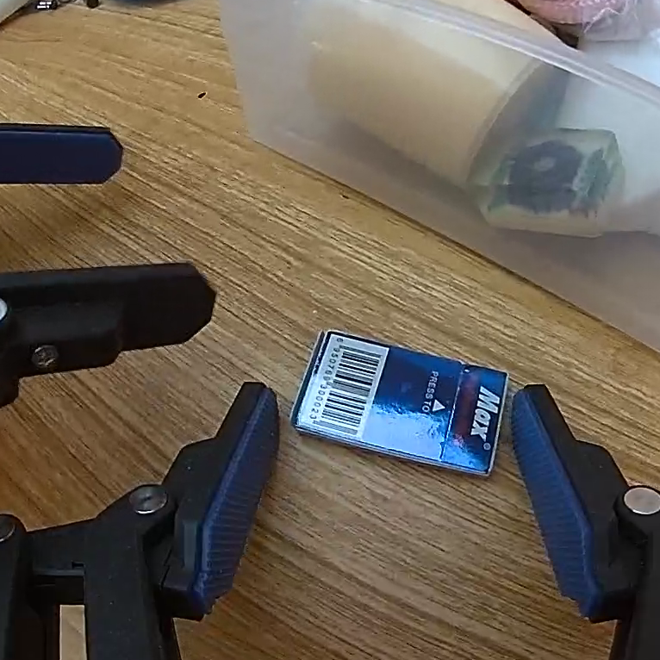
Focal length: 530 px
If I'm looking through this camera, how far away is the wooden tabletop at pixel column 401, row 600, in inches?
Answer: Estimated at 4.0 in.
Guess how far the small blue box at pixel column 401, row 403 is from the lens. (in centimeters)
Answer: I'd estimate 12.1 cm.
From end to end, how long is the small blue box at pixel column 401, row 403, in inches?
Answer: About 1.9 in, I think.
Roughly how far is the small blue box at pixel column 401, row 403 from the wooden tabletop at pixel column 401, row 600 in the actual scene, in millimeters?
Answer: I'd say 46 mm.
